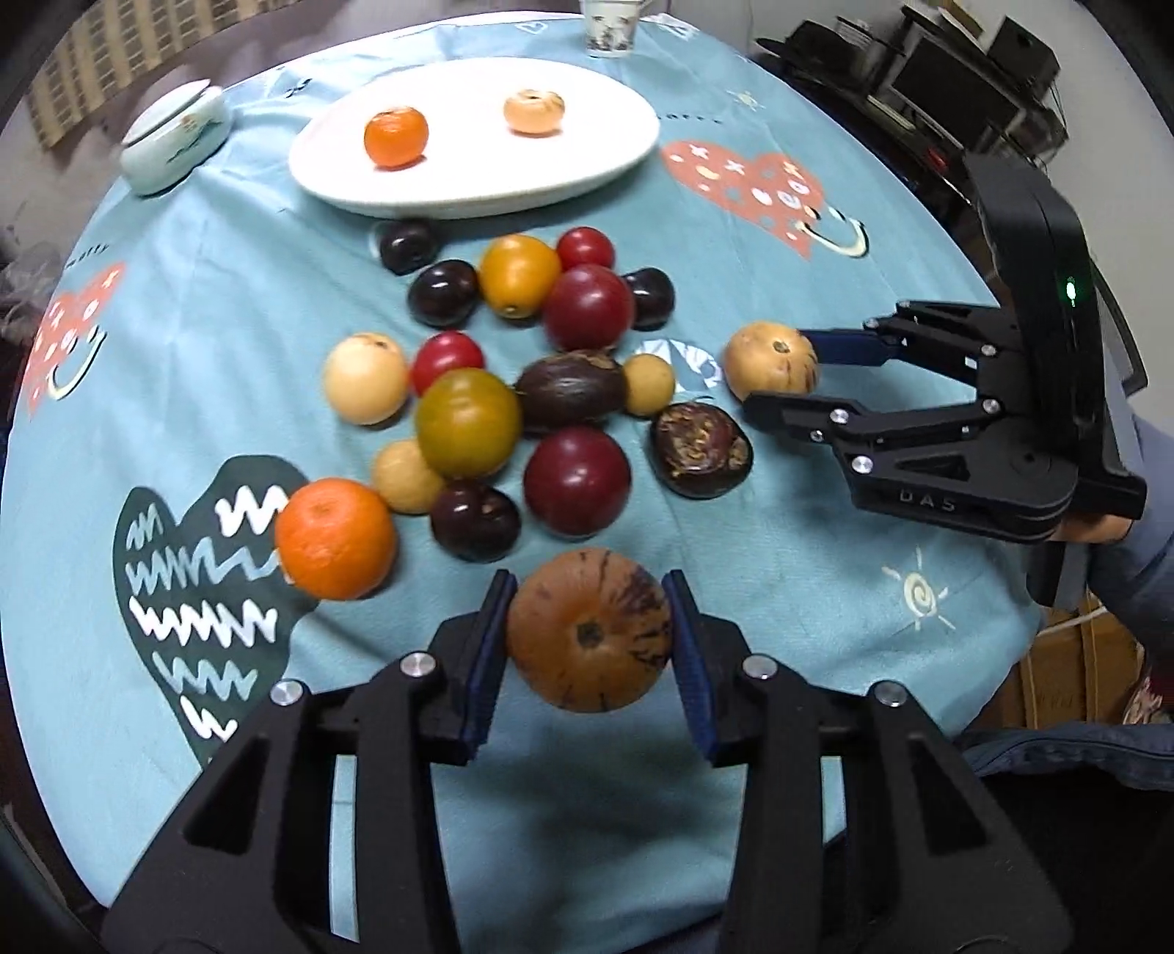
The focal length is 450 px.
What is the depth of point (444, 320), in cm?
18.7
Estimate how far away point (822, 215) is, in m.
0.28
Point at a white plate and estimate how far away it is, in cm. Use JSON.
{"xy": [475, 170], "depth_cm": 23.8}
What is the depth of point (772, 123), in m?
0.33
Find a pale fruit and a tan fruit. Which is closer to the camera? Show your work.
Pale fruit: pixel (365, 372), depth ≈ 15.3 cm
Tan fruit: pixel (650, 376), depth ≈ 17.8 cm
Compare the depths: 15.3 < 17.8
Closer to the camera: pale fruit
